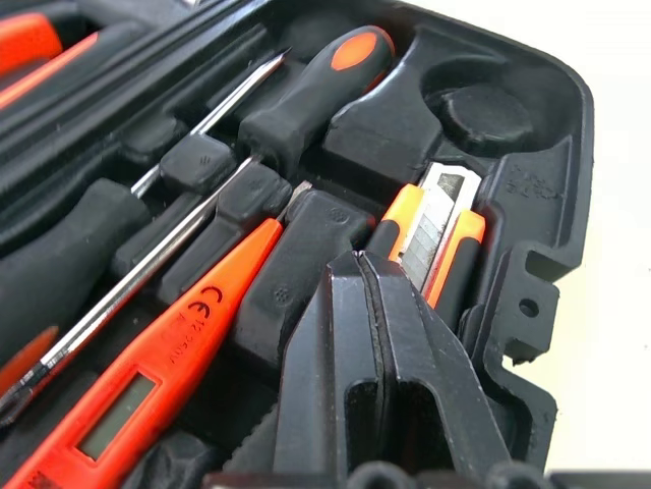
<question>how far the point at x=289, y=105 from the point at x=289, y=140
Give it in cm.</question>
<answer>1.6 cm</answer>
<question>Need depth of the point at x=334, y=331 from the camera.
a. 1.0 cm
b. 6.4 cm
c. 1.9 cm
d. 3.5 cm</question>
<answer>b</answer>
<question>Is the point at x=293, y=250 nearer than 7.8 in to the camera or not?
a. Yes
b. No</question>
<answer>a</answer>
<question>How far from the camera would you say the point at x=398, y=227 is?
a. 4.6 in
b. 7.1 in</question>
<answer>a</answer>
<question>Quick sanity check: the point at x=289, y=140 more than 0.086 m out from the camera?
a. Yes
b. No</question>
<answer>a</answer>
